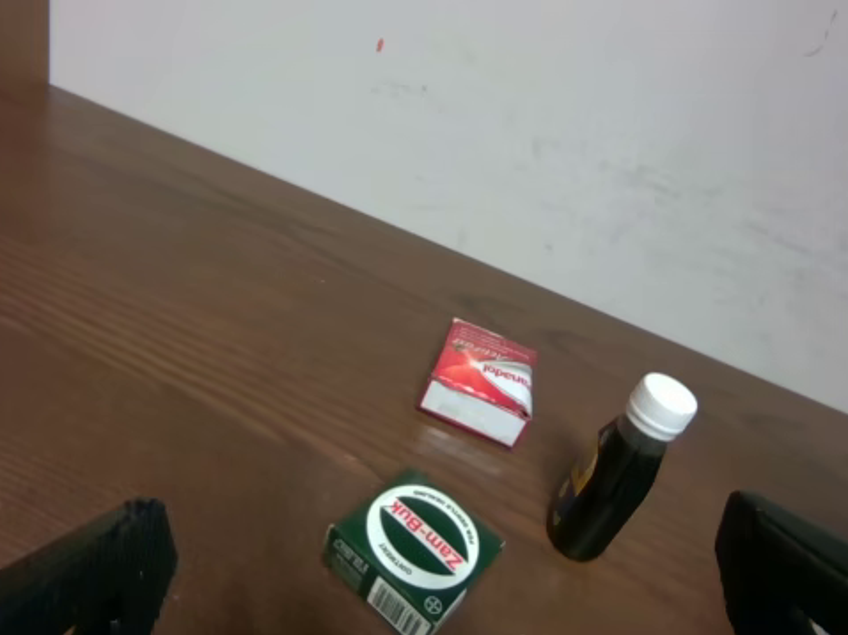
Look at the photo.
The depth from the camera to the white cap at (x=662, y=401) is 27.7 centimeters.
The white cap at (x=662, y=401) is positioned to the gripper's right.
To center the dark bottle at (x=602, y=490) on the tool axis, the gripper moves 8.8 centimeters right and 13.9 centimeters down.
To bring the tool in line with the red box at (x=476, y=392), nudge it right.
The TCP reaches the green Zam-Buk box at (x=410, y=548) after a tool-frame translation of 1.0 centimeters left, 13.3 centimeters down and 11.6 centimeters forward.
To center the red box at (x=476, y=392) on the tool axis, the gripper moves 2.7 centimeters right and 13.0 centimeters down.
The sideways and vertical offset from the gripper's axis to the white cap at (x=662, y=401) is 11.1 centimeters right and 8.5 centimeters down.
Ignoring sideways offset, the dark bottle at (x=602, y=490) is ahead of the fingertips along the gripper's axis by 15.9 centimeters.
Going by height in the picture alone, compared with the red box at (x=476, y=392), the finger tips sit lower.
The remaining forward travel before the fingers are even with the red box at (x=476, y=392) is 23.8 centimeters.
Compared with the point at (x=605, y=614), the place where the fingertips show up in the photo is higher.
